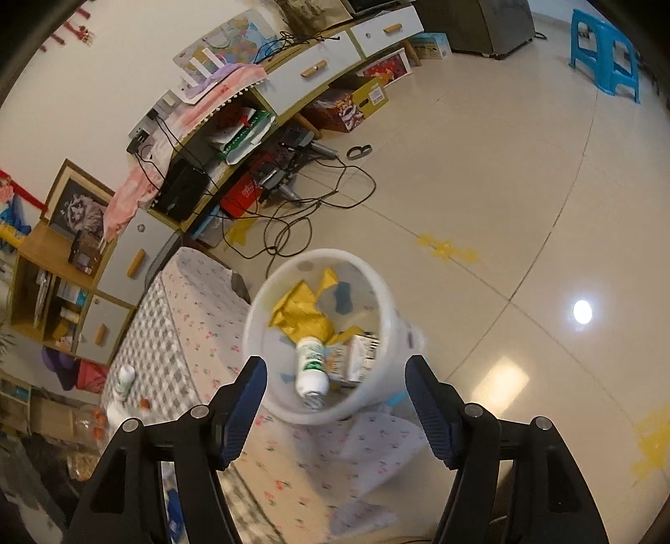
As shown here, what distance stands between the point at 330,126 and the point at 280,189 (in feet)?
1.350

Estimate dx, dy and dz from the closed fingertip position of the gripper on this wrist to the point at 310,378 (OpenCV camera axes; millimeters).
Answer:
(-31, 61, 156)

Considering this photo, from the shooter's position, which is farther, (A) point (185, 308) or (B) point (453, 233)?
(B) point (453, 233)

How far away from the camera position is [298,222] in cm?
83.3

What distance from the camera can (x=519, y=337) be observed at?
429mm

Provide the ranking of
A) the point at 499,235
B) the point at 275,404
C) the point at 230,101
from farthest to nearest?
the point at 230,101 > the point at 499,235 > the point at 275,404

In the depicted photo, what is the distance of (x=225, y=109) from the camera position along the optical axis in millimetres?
763

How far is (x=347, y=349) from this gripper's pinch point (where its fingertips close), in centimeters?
14.7

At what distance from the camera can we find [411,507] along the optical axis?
39.1cm

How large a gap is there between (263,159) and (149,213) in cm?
48.9

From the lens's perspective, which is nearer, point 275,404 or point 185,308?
point 275,404

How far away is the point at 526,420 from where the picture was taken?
362 mm

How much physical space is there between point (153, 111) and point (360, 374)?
1.179m

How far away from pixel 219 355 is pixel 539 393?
1.899 ft

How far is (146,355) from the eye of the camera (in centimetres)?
42.3

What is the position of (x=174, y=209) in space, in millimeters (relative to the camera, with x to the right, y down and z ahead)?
(-598, -311, 783)

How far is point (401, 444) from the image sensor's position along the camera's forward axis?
305 mm

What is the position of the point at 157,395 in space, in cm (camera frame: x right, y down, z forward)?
(-32.6, 18.7, 36.1)

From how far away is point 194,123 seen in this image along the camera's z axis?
2.113 feet

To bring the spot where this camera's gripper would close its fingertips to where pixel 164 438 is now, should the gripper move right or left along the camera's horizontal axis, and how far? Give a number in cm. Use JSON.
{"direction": "left", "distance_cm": 5.8}

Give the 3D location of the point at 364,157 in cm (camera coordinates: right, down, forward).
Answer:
(9.7, -47.5, 81.4)

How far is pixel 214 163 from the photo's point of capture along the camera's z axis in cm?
87.4

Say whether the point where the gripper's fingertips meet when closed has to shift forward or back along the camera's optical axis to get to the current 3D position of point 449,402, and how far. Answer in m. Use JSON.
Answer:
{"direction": "back", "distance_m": 0.050}

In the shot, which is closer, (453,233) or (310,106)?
(453,233)

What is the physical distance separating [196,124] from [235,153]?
189 mm

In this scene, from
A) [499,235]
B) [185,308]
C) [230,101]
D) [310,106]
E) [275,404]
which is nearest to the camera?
[275,404]

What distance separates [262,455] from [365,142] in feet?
3.228
